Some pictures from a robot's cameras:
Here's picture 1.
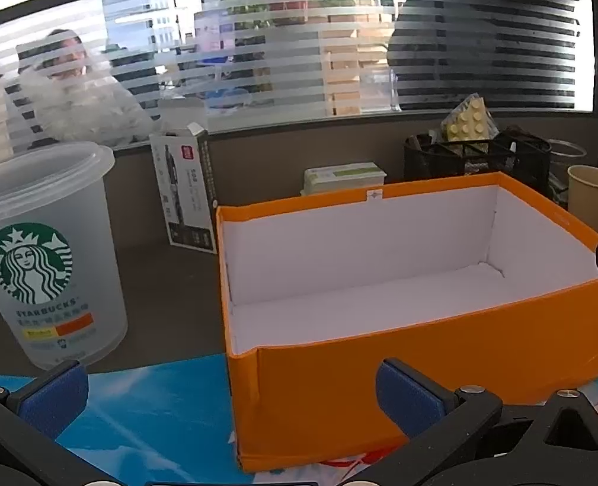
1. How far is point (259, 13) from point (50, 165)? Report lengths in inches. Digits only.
11.9
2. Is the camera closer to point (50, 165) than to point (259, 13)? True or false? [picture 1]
true
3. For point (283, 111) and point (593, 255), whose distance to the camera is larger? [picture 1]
point (283, 111)
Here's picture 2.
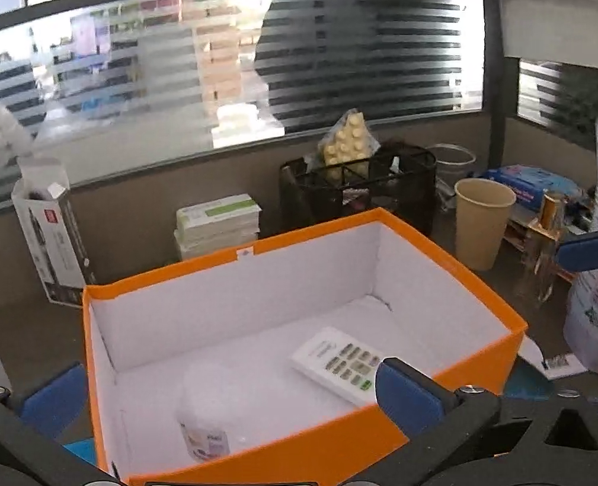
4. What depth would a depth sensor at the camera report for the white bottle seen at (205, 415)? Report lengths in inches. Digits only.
10.2
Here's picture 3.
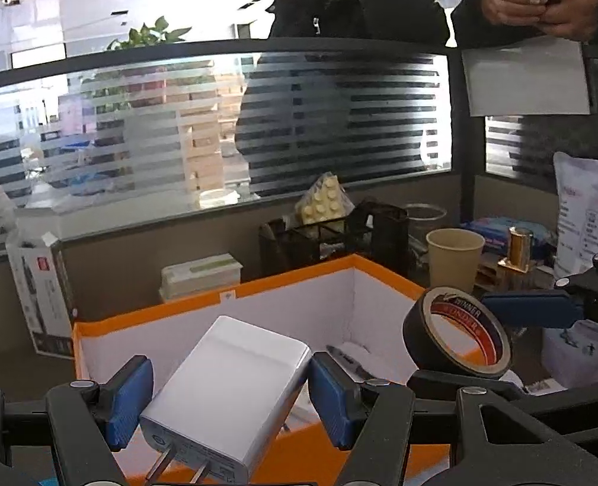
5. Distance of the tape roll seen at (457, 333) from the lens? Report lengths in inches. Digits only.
8.7
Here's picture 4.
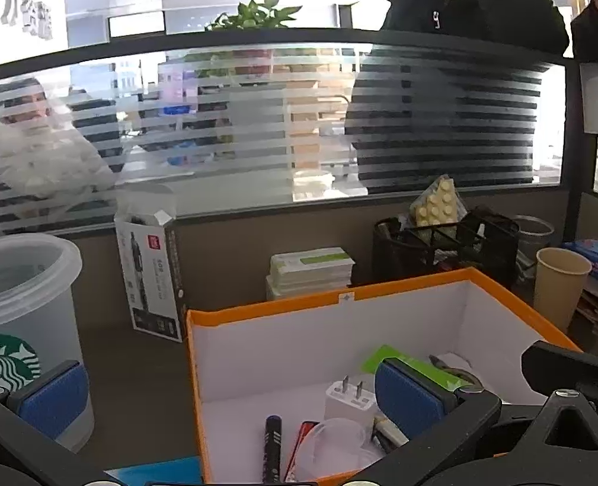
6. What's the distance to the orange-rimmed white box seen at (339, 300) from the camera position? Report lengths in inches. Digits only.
15.7
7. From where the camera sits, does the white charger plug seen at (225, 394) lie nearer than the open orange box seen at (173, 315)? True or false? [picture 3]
true
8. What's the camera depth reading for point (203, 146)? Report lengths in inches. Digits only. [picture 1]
18.6
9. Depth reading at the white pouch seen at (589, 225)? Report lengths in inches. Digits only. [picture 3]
13.9
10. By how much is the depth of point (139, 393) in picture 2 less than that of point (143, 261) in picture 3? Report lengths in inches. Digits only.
6.9
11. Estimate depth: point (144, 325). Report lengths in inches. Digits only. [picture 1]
16.1
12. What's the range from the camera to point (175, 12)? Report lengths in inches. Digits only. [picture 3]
178.7
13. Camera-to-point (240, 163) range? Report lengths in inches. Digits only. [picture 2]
21.4
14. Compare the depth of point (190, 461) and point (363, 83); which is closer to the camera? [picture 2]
point (190, 461)
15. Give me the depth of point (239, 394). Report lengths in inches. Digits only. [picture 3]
5.1
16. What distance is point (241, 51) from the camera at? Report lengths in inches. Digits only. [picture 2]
19.2
